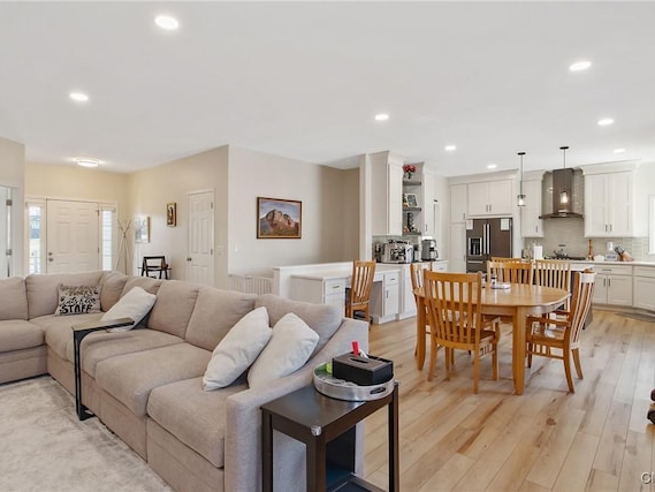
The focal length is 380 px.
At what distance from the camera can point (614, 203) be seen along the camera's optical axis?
7026mm

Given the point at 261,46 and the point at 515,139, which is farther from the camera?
the point at 515,139

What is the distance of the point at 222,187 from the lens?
575 centimetres

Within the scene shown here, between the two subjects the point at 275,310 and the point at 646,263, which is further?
the point at 646,263

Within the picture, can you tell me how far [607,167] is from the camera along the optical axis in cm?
704

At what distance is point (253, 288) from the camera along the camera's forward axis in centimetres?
542

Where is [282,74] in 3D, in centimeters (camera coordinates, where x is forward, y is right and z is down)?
(328, -39, -148)

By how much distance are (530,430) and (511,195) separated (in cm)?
603

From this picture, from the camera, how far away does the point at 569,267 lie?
15.2 ft

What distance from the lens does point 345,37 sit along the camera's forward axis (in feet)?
8.81

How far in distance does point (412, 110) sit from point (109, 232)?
690 cm

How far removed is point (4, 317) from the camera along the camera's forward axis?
354 cm

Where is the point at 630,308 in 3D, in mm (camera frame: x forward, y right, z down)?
(6822, 5305, 1090)

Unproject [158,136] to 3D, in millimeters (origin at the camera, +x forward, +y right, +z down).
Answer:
(5231, -2348, -1515)

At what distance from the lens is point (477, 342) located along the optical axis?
125 inches

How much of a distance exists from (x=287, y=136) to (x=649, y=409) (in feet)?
15.1

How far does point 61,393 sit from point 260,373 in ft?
7.34

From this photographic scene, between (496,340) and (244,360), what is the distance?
2.41 metres

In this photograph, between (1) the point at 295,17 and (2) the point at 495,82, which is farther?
(2) the point at 495,82

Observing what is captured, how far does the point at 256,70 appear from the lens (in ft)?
10.6

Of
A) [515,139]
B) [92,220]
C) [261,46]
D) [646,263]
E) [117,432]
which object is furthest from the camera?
[92,220]

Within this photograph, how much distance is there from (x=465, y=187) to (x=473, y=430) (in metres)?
6.56

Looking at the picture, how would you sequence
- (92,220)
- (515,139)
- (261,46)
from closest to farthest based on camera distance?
(261,46), (515,139), (92,220)
